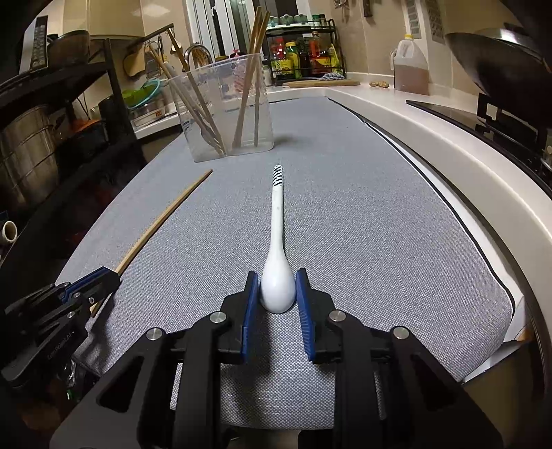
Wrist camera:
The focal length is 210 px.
The spot at (235, 91) and the spot at (226, 225): which of them is farther from the lens?
spot at (235, 91)
Along the viewing direction, how far away is the spot at (337, 221) (centimetres)? Just the number.
16.7
Find which of the spot at (306, 174) and the spot at (291, 365) lies farther from the camera.
spot at (306, 174)
Guess how far the spot at (365, 340) is from the lens. Give it in centimetres. Just the number.
6.4
Let me know the depth of the spot at (181, 262). Give it in centimetres. Just the number.
16.0
